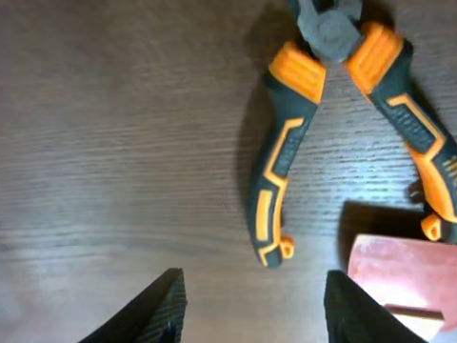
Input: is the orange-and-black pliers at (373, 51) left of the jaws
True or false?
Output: false
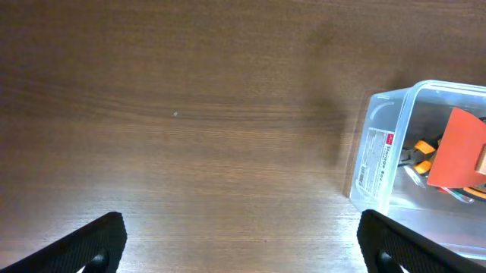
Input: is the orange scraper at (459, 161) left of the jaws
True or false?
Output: false
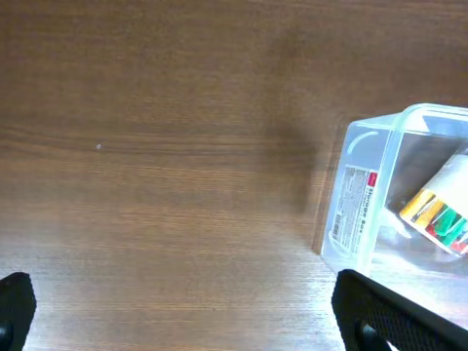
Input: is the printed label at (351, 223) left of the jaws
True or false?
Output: false
